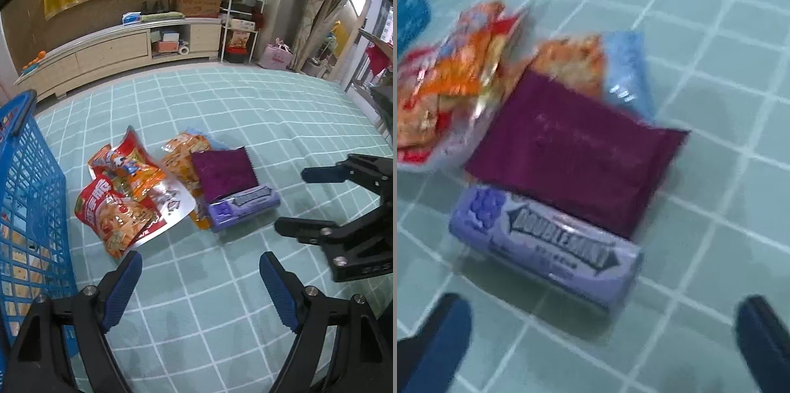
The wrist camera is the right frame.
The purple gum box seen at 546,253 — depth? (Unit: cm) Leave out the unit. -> 13.7
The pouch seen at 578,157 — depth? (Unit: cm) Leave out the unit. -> 15.1
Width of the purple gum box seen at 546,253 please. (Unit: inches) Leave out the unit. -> 1.0
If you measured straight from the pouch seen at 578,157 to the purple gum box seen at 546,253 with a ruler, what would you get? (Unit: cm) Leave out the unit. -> 3.9
